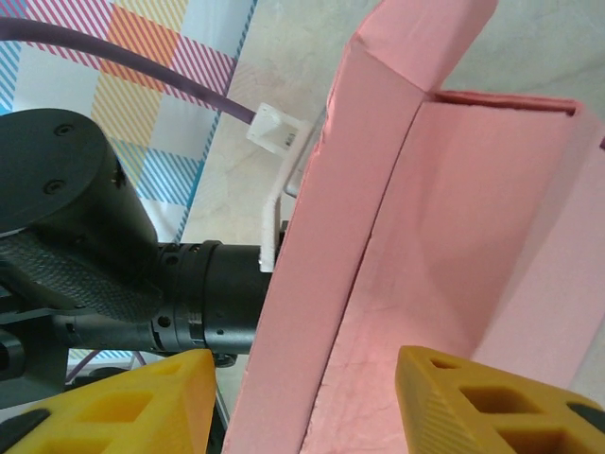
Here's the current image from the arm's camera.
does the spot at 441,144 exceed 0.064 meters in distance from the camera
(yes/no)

yes

